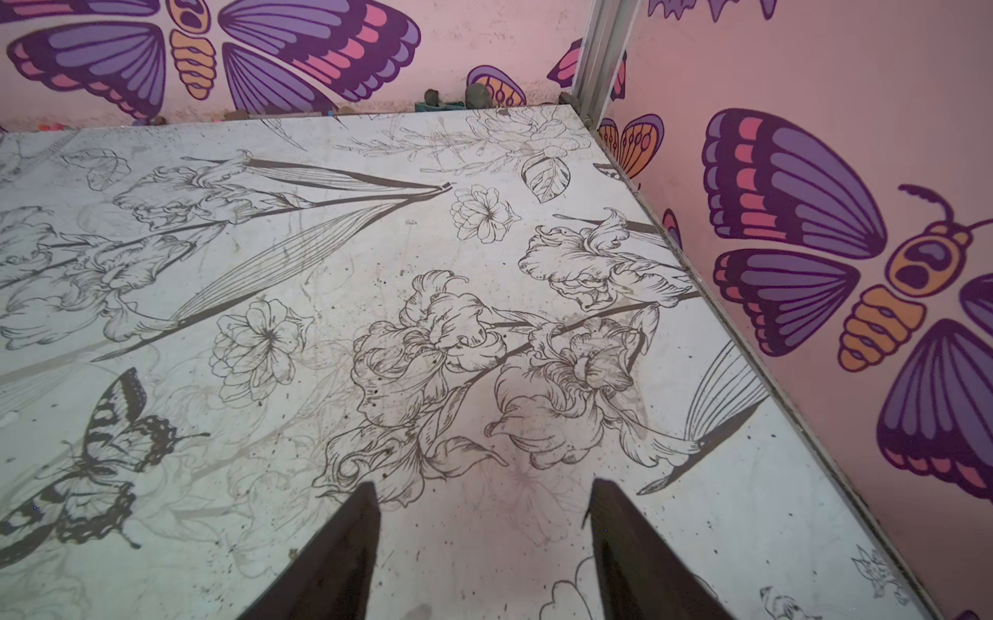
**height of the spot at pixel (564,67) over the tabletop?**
approximately 1.8 cm

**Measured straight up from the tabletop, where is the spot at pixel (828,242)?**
approximately 4.8 cm

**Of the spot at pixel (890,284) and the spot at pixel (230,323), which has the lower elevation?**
the spot at pixel (230,323)

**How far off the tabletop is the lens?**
approximately 18.9 cm

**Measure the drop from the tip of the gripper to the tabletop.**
approximately 8.3 cm

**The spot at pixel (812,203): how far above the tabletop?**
approximately 5.8 cm

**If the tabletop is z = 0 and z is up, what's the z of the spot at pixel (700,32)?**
approximately 9.3 cm

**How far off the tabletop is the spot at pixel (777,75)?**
approximately 9.8 cm

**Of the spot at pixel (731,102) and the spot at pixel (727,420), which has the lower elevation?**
the spot at pixel (727,420)

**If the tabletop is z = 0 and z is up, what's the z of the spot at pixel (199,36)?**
approximately 5.1 cm

